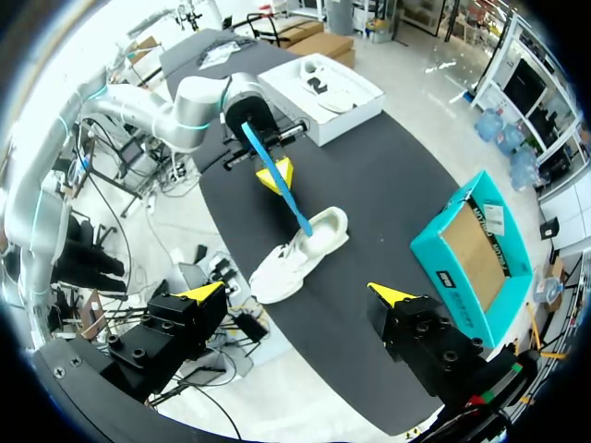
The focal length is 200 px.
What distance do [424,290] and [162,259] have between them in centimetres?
176.8

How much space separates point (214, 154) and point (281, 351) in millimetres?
1115

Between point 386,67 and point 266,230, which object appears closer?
point 266,230

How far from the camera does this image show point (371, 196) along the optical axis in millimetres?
517

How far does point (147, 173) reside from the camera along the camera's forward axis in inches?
58.08

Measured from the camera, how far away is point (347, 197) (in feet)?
1.716

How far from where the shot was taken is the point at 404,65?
1766 millimetres

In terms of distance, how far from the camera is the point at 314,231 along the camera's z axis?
0.447m

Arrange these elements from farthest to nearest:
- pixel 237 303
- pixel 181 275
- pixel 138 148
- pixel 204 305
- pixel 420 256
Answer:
1. pixel 138 148
2. pixel 237 303
3. pixel 181 275
4. pixel 420 256
5. pixel 204 305

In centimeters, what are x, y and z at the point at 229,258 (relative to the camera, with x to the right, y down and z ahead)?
(-42.2, 25.8, 115.4)

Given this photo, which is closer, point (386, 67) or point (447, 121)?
point (447, 121)

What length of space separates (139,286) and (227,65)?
6.331 feet

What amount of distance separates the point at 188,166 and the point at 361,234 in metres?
1.667

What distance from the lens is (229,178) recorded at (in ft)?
1.925

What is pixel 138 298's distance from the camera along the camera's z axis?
127.1 cm

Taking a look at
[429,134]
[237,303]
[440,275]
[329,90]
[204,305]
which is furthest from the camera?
[429,134]

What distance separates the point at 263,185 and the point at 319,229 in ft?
0.736

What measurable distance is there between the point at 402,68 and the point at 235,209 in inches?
109.33

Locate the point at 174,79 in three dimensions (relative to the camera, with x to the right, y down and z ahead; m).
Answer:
(-0.867, -0.971, 0.912)

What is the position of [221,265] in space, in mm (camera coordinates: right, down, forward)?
(-473, 297, 1132)

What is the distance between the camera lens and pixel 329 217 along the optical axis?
1.414ft

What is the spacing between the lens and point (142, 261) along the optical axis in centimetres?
137.3

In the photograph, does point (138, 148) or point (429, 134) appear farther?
point (429, 134)
